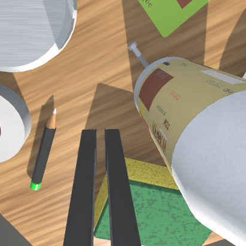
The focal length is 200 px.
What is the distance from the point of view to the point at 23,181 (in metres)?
0.201

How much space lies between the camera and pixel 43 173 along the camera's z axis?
194mm

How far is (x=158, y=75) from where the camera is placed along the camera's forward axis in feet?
0.452

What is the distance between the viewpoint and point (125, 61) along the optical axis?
162 mm

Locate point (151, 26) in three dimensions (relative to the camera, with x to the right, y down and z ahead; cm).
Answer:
(2.2, -7.5, 15.4)

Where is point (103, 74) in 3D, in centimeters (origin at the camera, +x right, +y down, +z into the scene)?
(-1.6, -4.1, 16.5)

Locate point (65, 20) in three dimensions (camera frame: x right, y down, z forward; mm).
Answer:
(-34, -61, 114)

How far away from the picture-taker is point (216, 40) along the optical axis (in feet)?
0.542

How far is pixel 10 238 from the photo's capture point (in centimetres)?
143.5

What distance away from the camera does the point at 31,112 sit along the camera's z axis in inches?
6.71

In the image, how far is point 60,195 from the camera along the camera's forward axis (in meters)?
0.215

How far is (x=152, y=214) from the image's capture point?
0.187 m

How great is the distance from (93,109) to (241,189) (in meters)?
0.134
